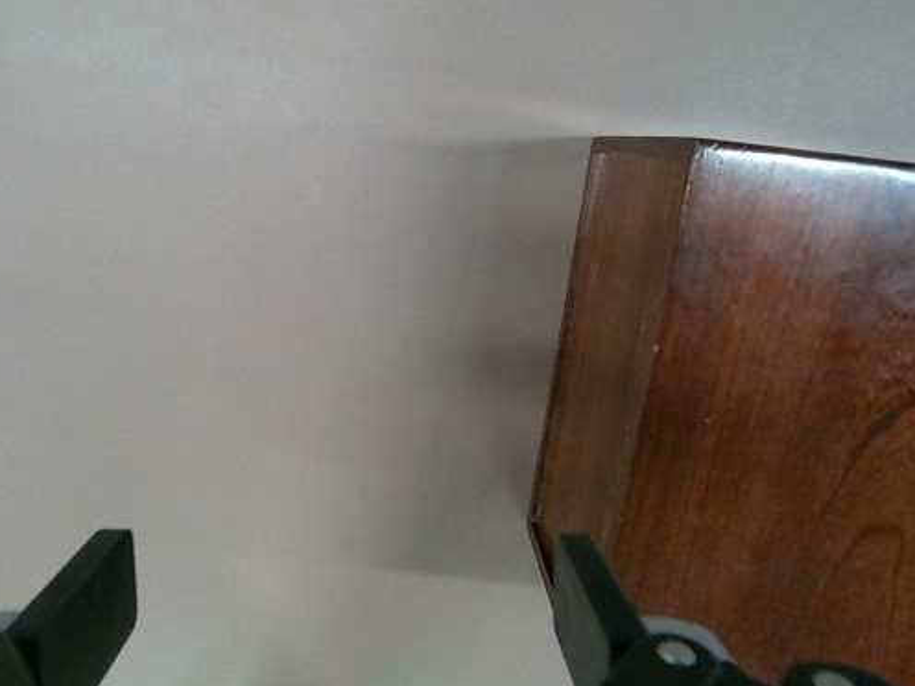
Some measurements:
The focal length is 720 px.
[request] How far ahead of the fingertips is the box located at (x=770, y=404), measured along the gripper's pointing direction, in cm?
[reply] 23
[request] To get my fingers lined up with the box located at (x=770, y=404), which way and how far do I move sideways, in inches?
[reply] right 9
